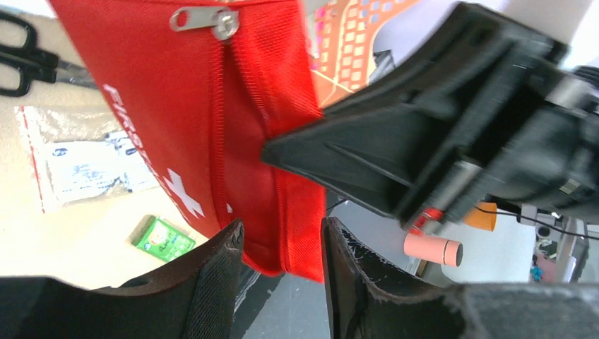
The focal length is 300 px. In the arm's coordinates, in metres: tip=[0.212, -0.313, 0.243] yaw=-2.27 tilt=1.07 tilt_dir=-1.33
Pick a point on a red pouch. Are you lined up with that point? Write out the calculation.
Red pouch: at (206, 94)
Going straight down, the gripper lands at: (127, 189)
Gap right in the image ≈ -0.041 m (as if seen from straight overhead; perspective puts the point's pixel right of the landing spot)
Gap up in the image ≈ 0.056 m
Image right, in the arm's axes = (cos(yaw), sin(yaw)) = (cos(-2.27), sin(-2.27)) = (-0.644, -0.765)
Image up, in the arm's axes = (-sin(yaw), cos(yaw)) = (0.765, -0.644)
Move = gap right × image right + gap up × image up = -0.041 × (-0.644, -0.765) + 0.056 × (0.765, -0.644) = (0.069, -0.005) m
Target = tip + move = (0.212, -0.313) + (0.069, -0.005) = (0.281, -0.318) m
Length of the move = √(0.069² + (-0.005)²) = 0.069 m
Lined up (within 0.02 m)? 0.069 ≥ 0.02, so no
